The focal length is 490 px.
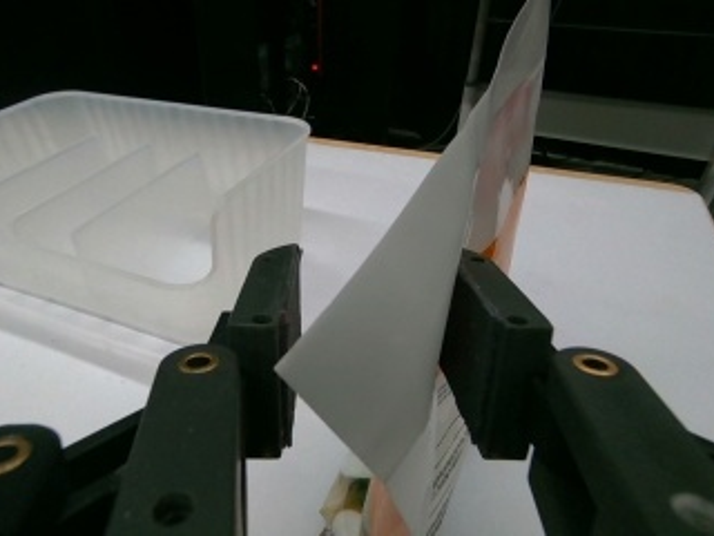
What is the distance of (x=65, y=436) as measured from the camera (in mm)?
229

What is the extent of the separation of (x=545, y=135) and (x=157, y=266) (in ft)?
5.215

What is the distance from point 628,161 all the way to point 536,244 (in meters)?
1.757

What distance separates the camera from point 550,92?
5.192ft

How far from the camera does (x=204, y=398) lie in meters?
0.063

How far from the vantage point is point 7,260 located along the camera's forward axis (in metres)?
0.289

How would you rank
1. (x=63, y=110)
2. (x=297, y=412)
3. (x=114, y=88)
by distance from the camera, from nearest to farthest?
(x=297, y=412), (x=63, y=110), (x=114, y=88)

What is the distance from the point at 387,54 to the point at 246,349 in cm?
171.8

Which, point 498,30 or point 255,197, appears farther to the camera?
point 498,30

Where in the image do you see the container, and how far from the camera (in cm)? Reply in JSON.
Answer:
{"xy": [266, 190], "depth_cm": 27.4}

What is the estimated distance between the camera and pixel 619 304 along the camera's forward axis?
1.040ft

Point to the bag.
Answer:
(400, 336)

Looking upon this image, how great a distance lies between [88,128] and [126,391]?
242mm

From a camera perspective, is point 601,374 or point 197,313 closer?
point 601,374

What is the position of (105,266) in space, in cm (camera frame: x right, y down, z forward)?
(-13.5, -0.1, 25.2)

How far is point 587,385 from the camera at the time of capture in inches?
2.64

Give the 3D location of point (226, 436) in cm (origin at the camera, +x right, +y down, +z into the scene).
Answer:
(-1.6, 2.0, 5.7)

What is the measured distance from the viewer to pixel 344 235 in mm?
376

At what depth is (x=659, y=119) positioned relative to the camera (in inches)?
58.93
